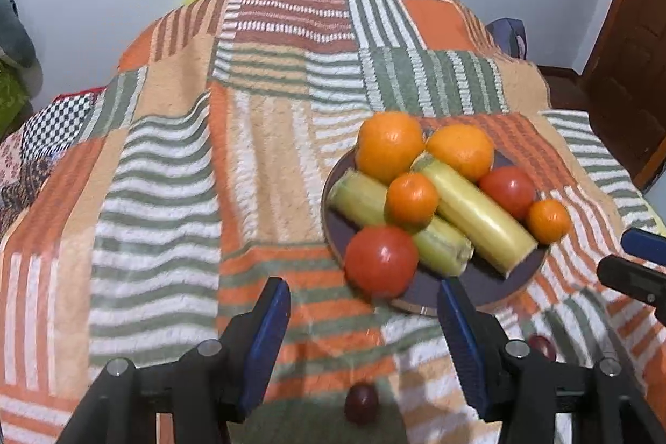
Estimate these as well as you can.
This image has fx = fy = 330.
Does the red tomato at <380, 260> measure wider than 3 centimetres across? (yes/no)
Yes.
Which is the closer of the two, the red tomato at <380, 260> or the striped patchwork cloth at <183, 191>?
The red tomato.
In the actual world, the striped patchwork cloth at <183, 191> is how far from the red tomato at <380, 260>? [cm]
19.8 centimetres.
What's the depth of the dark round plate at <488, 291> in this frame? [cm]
21.8 centimetres.
